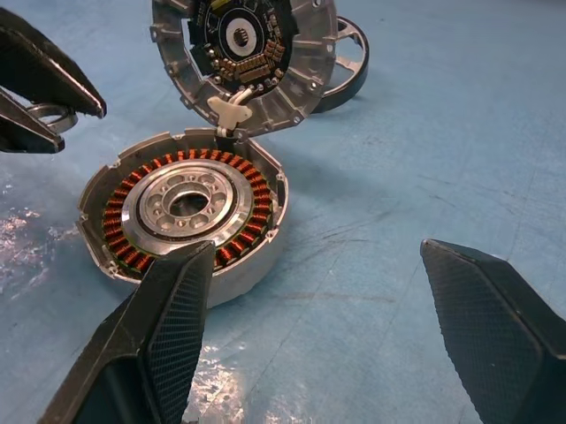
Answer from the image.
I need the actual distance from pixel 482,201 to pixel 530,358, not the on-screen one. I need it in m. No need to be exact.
That's roughly 0.16 m.
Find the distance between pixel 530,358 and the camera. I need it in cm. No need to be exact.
Close to 6 cm.
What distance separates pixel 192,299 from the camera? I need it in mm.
Its depth is about 80 mm.
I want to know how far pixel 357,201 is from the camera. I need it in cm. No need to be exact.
Maybe 20 cm.
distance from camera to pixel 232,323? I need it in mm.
I'd say 160 mm.
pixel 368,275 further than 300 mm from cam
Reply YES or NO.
NO
